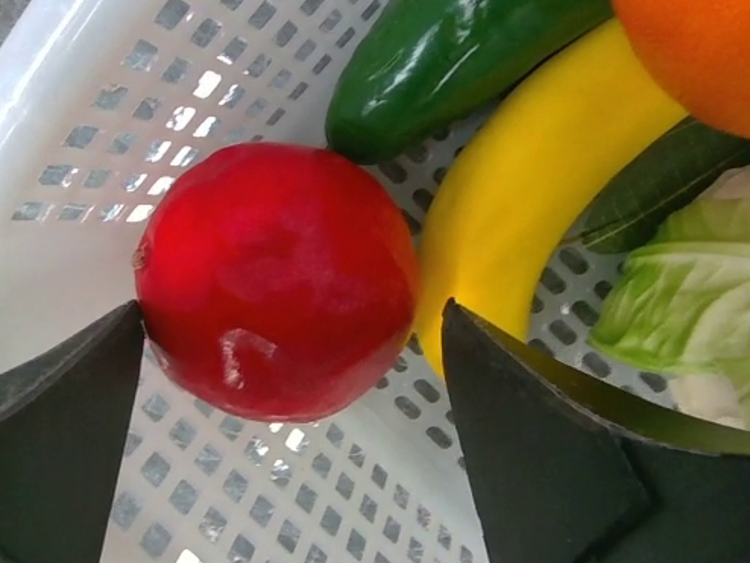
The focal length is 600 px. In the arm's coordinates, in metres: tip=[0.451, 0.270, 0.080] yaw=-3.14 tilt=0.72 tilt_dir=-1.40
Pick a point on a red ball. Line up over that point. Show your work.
Red ball: at (277, 261)
Where the gripper would land: (291, 322)
Gap right in the image ~ -0.001 m
Gap up in the image ~ 0.018 m
Image right, in the arm's axes = (cos(yaw), sin(yaw)) = (cos(-3.14), sin(-3.14)) = (-1.000, -0.002)
Image up, in the arm's axes = (-sin(yaw), cos(yaw)) = (0.002, -1.000)
Move = gap right * image right + gap up * image up = -0.001 * (-1.000, -0.002) + 0.018 * (0.002, -1.000) = (0.001, -0.018) m
Goal = tip + move = (0.451, 0.270) + (0.001, -0.018) = (0.452, 0.252) m
Length of the move = sqrt(0.001**2 + (-0.018)**2) = 0.018 m
Lined up before moving (within 0.02 m)? 0.018 < 0.02, so yes
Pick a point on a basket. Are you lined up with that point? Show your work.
Basket: at (196, 25)
Where the gripper would land: (291, 322)
Gap right in the image ~ -0.015 m
Gap up in the image ~ 0.067 m
Image right, in the arm's axes = (cos(yaw), sin(yaw)) = (cos(-3.14), sin(-3.14)) = (-1.000, -0.002)
Image up, in the arm's axes = (-sin(yaw), cos(yaw)) = (0.002, -1.000)
Move = gap right * image right + gap up * image up = -0.015 * (-1.000, -0.002) + 0.067 * (0.002, -1.000) = (0.015, -0.067) m
Goal = tip + move = (0.451, 0.270) + (0.015, -0.067) = (0.466, 0.203) m
Length of the move = sqrt(0.015**2 + (-0.067)**2) = 0.069 m
Lined up (within 0.02 m)? 0.069 >= 0.02, so no
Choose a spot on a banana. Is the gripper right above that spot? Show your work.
Banana: at (591, 108)
Where the gripper would land: (291, 322)
Gap right in the image ~ 0.074 m
Gap up in the image ~ 0.053 m
Image right, in the arm's axes = (cos(yaw), sin(yaw)) = (cos(-3.14), sin(-3.14)) = (-1.000, -0.002)
Image up, in the arm's axes = (-sin(yaw), cos(yaw)) = (0.002, -1.000)
Move = gap right * image right + gap up * image up = 0.074 * (-1.000, -0.002) + 0.053 * (0.002, -1.000) = (-0.074, -0.053) m
Goal = tip + move = (0.451, 0.270) + (-0.074, -0.053) = (0.377, 0.217) m
Length of the move = sqrt((-0.074)**2 + (-0.053)**2) = 0.091 m
Lined up (within 0.02 m)? 0.091 >= 0.02, so no
